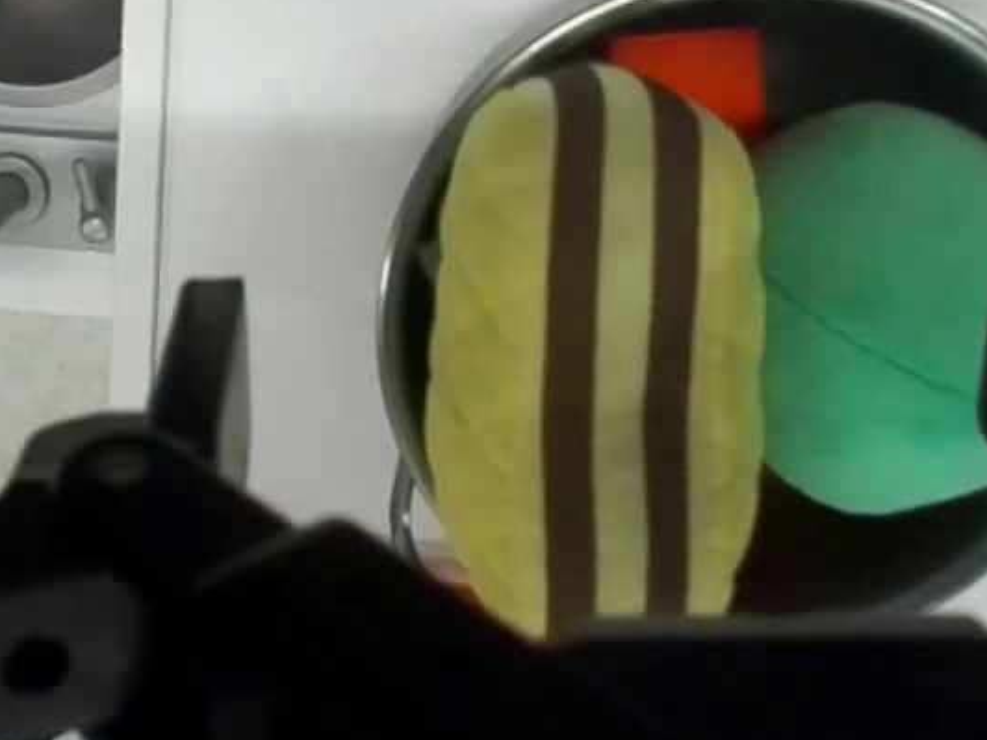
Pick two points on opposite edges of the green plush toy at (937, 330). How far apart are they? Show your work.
True size ≈ 6.1 cm
Edges: (930, 114), (943, 503)
Size in pixels = √((943 - 930)² + (503 - 114)²) = 389 px
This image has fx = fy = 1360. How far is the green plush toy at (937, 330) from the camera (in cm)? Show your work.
Distance = focal length × true size / size in pixels = 1360 × 6.1 / 389 = 21.3 cm
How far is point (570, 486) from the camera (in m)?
0.20
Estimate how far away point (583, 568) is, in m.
0.20
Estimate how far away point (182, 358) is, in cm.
13.4
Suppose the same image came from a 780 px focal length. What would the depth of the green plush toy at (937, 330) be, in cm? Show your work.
Distance = focal length × true size / size in pixels = 780 × 6.1 / 389 = 12.2 cm
